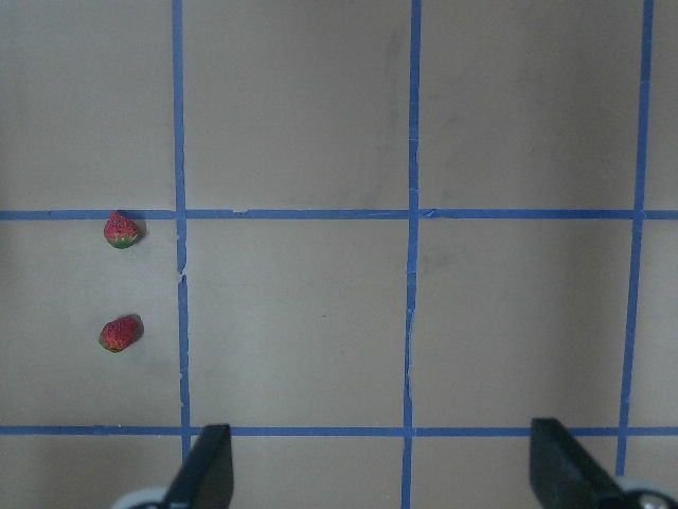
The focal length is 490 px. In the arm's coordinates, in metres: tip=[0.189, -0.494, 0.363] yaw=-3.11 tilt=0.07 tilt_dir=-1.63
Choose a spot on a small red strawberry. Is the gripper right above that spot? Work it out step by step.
Small red strawberry: pixel (121, 232)
Spot straight below the gripper: (354, 298)
Offset right in the image ~ -0.233 m
Offset up in the image ~ 0.075 m
Image right, in the arm's axes = (cos(yaw), sin(yaw)) = (cos(-3.11), sin(-3.11)) = (-1.000, -0.032)
Image up, in the arm's axes = (-sin(yaw), cos(yaw)) = (0.032, -1.000)
Move = offset right * image right + offset up * image up = -0.233 * (-1.000, -0.032) + 0.075 * (0.032, -1.000) = (0.235, -0.068) m
Target = tip + move = (0.189, -0.494) + (0.235, -0.068) = (0.424, -0.562) m
Length of the move = sqrt(0.235**2 + (-0.068)**2) = 0.245 m
Lined up (within 0.02 m)? 0.245 >= 0.02, so no
